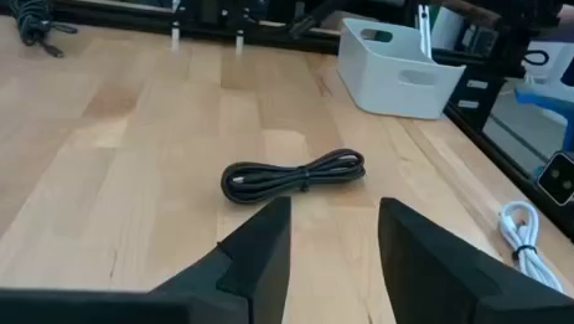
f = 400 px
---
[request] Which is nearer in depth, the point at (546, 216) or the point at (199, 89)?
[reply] the point at (546, 216)
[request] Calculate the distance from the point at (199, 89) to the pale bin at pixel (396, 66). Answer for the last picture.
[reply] 253 mm
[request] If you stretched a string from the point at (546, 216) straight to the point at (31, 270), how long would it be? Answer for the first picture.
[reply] 451 mm
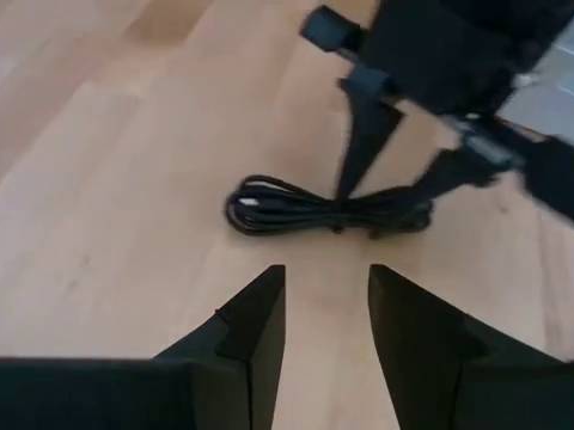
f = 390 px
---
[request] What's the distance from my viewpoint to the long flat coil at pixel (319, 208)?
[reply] 262 mm
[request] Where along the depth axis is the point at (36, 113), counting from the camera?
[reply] 277 mm
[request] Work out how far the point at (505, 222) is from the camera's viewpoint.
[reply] 311 mm
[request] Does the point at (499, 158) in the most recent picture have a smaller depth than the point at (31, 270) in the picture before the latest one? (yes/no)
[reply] yes
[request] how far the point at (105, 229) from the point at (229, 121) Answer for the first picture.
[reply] 198 mm
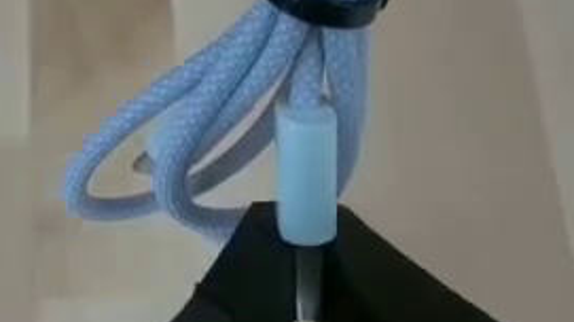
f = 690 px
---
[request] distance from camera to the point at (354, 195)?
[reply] 179 mm
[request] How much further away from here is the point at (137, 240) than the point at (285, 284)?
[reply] 111 mm
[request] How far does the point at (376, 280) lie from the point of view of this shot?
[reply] 79 mm
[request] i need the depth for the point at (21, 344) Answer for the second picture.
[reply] 204 mm
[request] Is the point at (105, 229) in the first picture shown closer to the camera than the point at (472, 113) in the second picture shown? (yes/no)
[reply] no
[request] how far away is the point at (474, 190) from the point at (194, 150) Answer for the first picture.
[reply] 296 mm
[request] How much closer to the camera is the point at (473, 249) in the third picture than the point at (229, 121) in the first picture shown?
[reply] 288 mm
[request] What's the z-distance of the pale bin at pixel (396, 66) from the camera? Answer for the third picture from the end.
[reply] 496 mm
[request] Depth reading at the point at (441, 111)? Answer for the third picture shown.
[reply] 178 mm
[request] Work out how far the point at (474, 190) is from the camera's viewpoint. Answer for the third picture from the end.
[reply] 424 mm
